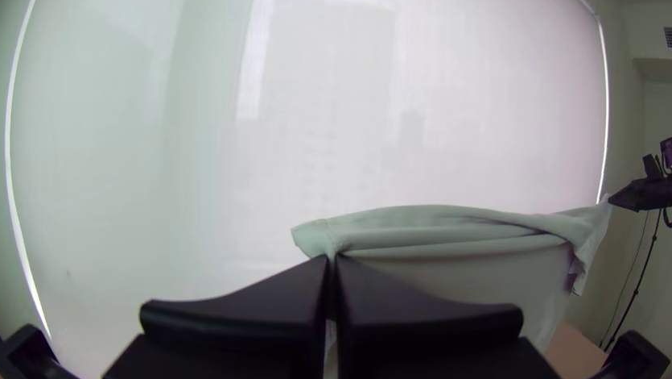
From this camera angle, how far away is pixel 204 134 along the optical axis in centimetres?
41.8

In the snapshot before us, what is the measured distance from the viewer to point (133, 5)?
0.33 meters

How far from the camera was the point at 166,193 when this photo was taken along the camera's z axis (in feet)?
1.38

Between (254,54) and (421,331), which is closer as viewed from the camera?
(421,331)

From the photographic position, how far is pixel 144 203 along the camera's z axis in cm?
41.4

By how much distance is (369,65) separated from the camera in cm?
45.0

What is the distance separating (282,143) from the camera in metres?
0.45

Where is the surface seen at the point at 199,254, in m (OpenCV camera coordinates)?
(-0.248, 0.118, 0.453)

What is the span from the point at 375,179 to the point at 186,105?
1.165ft

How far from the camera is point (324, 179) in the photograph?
0.48 m

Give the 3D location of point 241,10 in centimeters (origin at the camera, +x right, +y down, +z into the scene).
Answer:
(-15.8, -30.0, 37.7)

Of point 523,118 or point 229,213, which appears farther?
point 523,118

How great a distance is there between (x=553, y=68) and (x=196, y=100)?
86.6cm

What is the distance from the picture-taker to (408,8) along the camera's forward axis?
0.43 metres

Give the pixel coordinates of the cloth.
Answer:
[446, 228]

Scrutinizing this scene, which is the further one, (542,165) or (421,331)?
(542,165)

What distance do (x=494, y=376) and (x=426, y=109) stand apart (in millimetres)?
511

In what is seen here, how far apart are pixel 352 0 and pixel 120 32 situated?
440 mm
